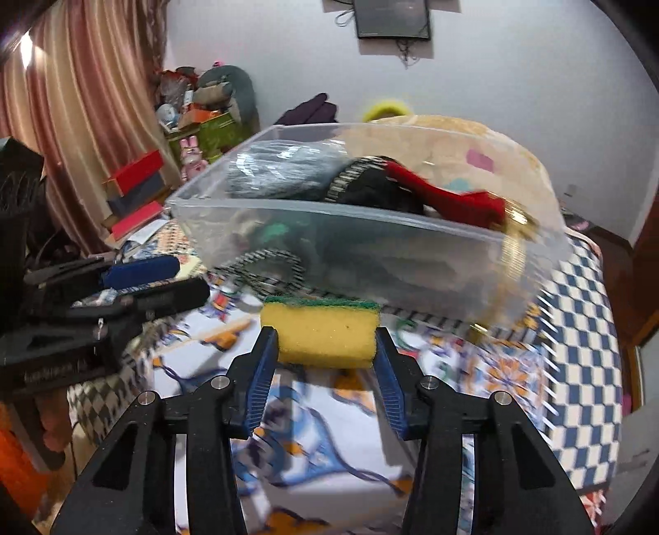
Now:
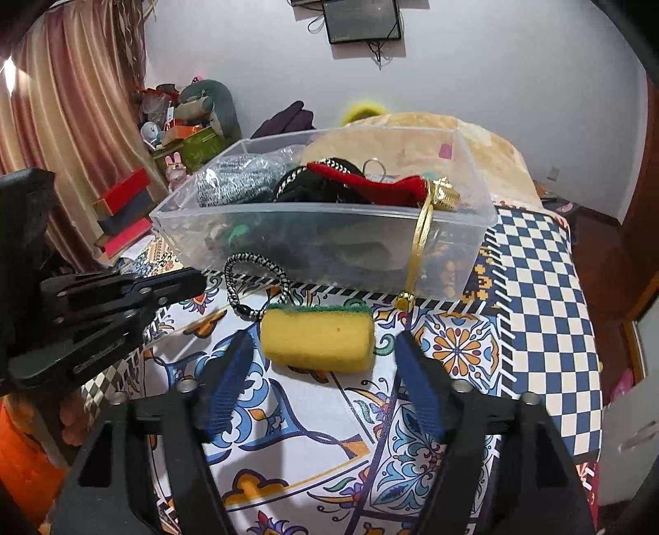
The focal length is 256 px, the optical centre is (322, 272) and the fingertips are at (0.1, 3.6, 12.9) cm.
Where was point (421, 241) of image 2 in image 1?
[510, 273]
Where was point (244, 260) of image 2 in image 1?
[271, 259]
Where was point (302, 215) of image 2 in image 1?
[360, 221]
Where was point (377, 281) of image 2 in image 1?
[428, 301]
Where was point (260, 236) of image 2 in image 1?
[301, 238]
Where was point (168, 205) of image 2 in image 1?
[190, 192]
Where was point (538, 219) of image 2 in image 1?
[575, 244]
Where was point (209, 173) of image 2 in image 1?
[242, 158]
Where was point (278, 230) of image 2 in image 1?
[326, 235]
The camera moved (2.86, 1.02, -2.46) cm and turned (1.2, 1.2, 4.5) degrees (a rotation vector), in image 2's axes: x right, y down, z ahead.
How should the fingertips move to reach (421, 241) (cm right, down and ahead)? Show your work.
Match in image 1: (510, 273)
Lens distortion: too large to triangulate
Depth ~ 11.1 cm
Right of the camera ~ 4.6 cm
Down from the camera ~ -1.5 cm
Offset = (right, down, depth) - fingertips = (4.6, -1.5, 11.1) - (0.1, 3.6, 12.9) = (4.5, -5.1, -1.8) cm
Is that point where the fingertips would close? no
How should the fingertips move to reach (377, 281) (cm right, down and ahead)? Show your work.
Match in image 1: (428, 301)
Lens distortion: too large to triangulate
Depth ~ 16.7 cm
Right of the camera = (x - centre x) * depth / focal length = (377 - 322) * 16.7 / 256 = 3.6 cm
Down from the camera = (y - centre y) * depth / focal length = (281 - 272) * 16.7 / 256 = 0.6 cm
Offset = (right, down, depth) - fingertips = (3.6, 0.6, 16.7) - (0.1, 3.6, 12.9) = (3.5, -3.0, 3.8) cm
Is that point where the fingertips would close? no
